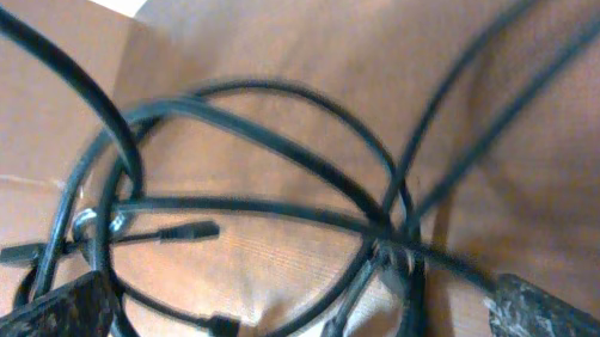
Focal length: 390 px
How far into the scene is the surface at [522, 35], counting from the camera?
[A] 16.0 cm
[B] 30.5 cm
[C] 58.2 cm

[A]

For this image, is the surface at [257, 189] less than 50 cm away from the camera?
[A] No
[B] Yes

[B]

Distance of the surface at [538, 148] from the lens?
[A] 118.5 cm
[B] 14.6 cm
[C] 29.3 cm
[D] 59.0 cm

[B]

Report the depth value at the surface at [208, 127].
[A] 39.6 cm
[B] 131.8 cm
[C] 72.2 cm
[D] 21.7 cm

[A]

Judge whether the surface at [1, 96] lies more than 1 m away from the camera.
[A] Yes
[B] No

[B]

